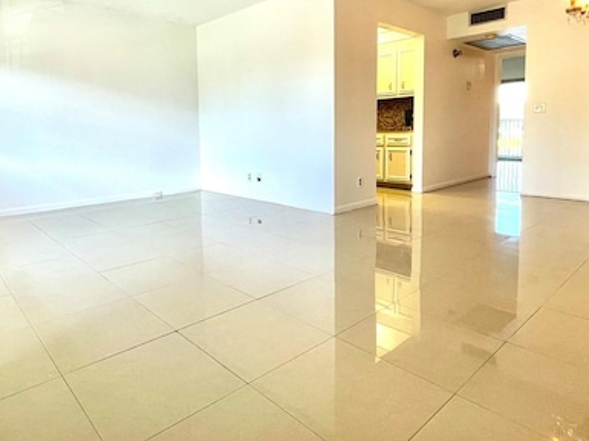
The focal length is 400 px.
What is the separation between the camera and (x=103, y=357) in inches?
71.3

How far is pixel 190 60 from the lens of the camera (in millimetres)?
5805

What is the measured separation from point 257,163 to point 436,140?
2.86 meters

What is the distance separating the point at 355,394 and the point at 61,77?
487 centimetres

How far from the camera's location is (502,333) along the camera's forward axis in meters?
2.23

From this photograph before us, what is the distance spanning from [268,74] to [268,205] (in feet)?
5.71

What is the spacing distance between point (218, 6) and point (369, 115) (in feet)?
8.09

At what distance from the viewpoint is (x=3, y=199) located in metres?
4.29

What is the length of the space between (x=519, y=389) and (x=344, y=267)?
4.60 ft

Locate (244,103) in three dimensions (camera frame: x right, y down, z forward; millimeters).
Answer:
(-737, -1682, 5406)

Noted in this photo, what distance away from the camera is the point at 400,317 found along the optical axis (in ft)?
7.67

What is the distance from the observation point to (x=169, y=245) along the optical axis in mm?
3444

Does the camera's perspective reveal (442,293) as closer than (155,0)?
Yes

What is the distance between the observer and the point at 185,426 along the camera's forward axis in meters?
1.46

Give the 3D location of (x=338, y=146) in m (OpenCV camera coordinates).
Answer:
(0.48, -0.89, 4.64)

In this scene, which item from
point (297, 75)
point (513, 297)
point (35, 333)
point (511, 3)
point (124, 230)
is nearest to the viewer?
point (35, 333)

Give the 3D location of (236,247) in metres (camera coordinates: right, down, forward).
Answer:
(-0.53, 0.21, 3.48)

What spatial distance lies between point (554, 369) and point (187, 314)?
5.54ft

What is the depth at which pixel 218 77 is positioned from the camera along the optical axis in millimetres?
5652

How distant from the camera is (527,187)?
6.06 meters

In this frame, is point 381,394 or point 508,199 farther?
point 508,199

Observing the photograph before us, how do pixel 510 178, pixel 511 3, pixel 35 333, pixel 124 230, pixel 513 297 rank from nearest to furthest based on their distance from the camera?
pixel 35 333
pixel 513 297
pixel 124 230
pixel 511 3
pixel 510 178
